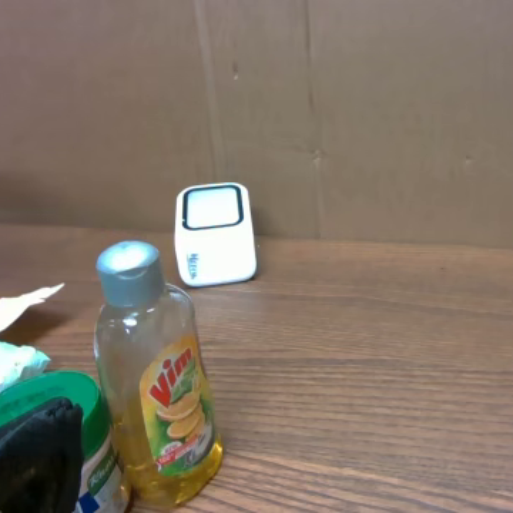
<question>Tell me the gap between the fingertips and the yellow bottle. Reply in plain English.</question>
<answer>approx 177 mm</answer>
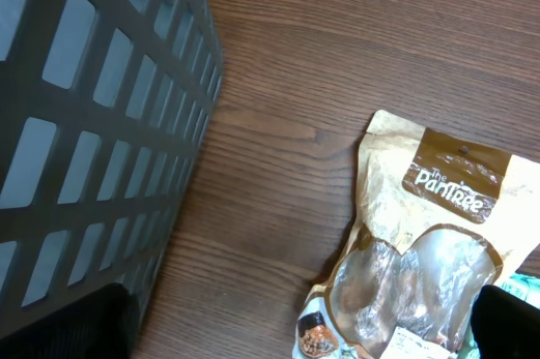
<question>Tell me the gap between the fingertips and the brown Pantree snack bag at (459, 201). Reply in plain English.</question>
<answer>approx 212 mm</answer>
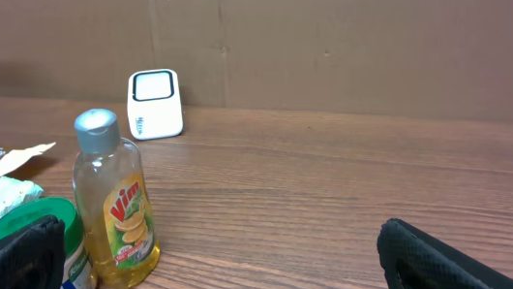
<question>Tell me the gap between the fingertips and the yellow bottle. Reply in plain English.</question>
<answer>approx 182 mm</answer>
